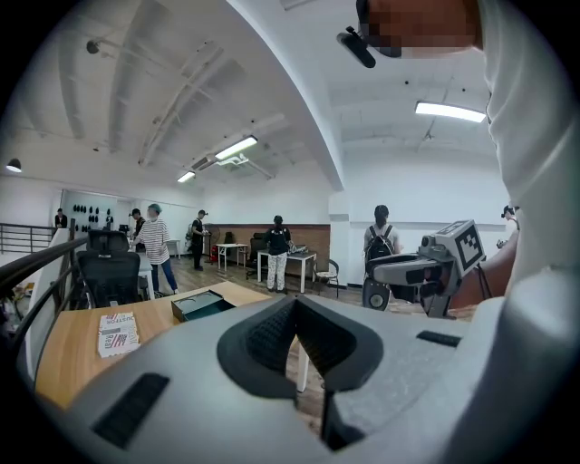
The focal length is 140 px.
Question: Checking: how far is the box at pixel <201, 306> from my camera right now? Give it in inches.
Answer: 21.6 in.

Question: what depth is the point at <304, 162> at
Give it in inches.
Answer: 135.4 in.

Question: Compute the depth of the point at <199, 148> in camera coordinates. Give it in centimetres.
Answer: 309.1 cm.

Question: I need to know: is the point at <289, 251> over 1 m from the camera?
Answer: Yes.

